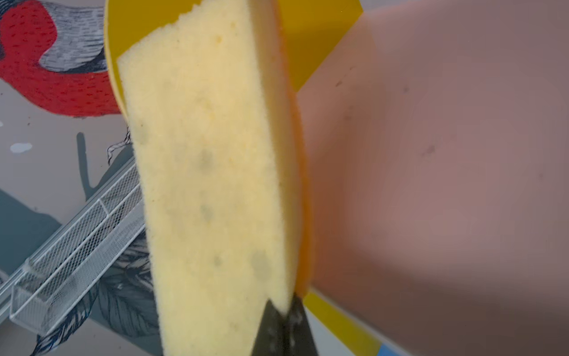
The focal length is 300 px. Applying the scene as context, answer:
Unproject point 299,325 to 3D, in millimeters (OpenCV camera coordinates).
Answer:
(4, 36, 85)

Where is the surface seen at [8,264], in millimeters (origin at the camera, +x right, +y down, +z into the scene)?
(-406, 116, 455)

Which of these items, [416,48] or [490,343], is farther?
[416,48]

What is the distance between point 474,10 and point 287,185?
6.13 inches

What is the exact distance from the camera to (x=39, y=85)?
43.5 centimetres

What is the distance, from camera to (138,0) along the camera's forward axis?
0.149 m

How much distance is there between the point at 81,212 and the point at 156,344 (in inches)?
11.55

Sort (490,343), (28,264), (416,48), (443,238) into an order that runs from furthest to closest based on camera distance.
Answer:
(28,264) > (416,48) > (443,238) > (490,343)

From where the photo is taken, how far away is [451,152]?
114 millimetres

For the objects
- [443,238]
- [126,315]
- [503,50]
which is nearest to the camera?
[443,238]

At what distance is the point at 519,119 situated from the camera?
0.106m

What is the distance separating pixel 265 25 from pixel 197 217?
0.063 metres

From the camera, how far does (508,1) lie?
14.8cm

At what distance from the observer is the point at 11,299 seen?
401 mm

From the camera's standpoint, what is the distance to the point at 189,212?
107 millimetres

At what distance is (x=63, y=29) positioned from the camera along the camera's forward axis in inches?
17.28

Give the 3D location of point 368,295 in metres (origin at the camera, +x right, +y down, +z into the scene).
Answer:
(0.027, 0.034, 0.100)

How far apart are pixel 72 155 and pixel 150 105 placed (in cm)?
46.5

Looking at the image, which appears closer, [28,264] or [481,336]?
[481,336]

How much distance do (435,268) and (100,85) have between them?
0.550 m

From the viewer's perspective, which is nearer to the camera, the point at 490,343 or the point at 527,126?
the point at 490,343

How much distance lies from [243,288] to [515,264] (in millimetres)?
76

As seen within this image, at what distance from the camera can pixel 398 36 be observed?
0.188 m
